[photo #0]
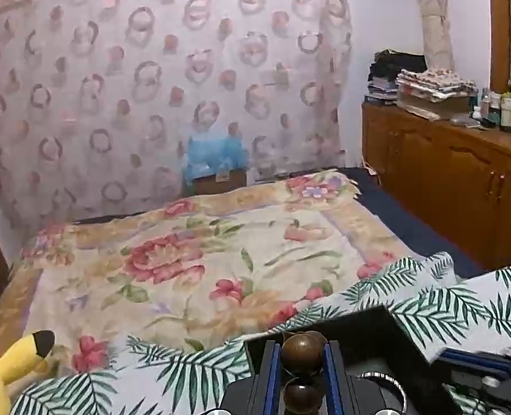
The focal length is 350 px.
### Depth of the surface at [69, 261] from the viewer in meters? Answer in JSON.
{"estimate_m": 1.10}

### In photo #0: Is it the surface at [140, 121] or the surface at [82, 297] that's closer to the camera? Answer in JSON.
{"estimate": "surface at [82, 297]"}

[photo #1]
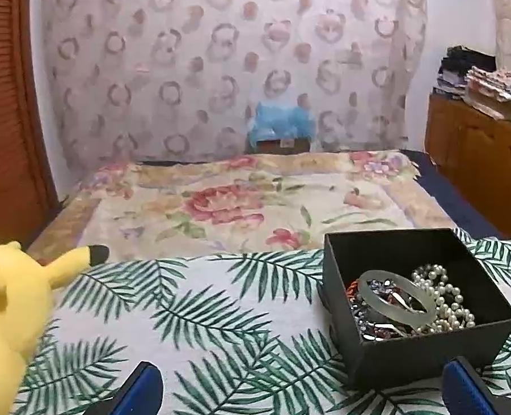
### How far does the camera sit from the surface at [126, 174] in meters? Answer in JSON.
{"estimate_m": 1.37}

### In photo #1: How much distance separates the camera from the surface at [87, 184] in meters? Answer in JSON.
{"estimate_m": 1.31}

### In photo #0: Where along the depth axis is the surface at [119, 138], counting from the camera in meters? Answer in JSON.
{"estimate_m": 1.91}

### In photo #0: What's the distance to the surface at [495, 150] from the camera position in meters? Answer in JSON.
{"estimate_m": 1.21}

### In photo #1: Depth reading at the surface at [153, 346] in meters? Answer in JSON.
{"estimate_m": 0.27}

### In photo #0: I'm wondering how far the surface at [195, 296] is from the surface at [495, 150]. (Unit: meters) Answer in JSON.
{"estimate_m": 1.29}

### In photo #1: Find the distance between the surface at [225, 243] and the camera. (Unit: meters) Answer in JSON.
{"estimate_m": 0.92}

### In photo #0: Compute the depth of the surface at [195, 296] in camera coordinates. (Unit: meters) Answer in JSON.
{"estimate_m": 0.87}

